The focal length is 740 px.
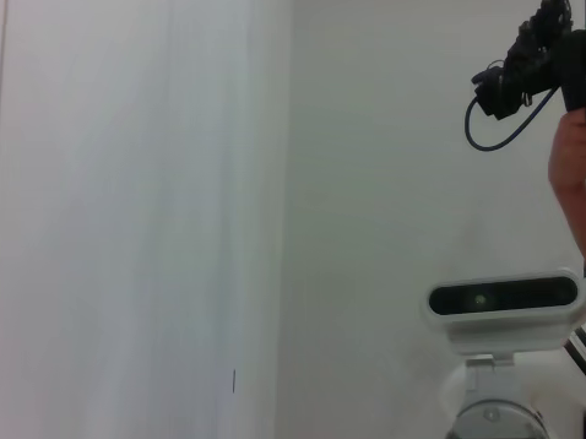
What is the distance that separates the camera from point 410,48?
1.79 m

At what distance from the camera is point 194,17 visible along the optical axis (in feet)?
3.75

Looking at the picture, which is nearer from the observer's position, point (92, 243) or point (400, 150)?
point (92, 243)

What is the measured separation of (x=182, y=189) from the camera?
1099 millimetres

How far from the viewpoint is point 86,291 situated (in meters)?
0.82

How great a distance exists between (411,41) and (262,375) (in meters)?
0.85

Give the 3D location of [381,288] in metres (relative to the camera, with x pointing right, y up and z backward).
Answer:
(0.206, -0.161, -1.728)

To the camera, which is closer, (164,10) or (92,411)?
(92,411)

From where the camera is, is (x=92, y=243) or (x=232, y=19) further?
(x=232, y=19)

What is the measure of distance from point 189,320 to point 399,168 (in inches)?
31.07

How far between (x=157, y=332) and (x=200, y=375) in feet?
0.68

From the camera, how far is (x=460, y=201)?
68.00 inches

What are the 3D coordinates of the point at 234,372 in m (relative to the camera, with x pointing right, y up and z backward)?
(-0.109, -0.286, -1.388)

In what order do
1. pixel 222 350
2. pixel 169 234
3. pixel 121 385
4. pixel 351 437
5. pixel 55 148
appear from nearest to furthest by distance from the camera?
1. pixel 55 148
2. pixel 121 385
3. pixel 169 234
4. pixel 222 350
5. pixel 351 437

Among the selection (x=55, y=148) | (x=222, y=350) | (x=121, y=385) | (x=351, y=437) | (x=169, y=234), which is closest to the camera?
(x=55, y=148)

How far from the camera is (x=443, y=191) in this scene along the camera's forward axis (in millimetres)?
1735

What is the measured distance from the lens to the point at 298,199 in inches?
70.15

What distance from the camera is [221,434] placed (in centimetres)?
131.8

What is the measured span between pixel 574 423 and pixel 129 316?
121.1 centimetres

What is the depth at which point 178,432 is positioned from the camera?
1106 millimetres

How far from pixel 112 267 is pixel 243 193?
22.30 inches

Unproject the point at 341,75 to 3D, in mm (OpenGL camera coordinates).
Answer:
(116, 345, -1803)

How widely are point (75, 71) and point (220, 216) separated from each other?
529 mm
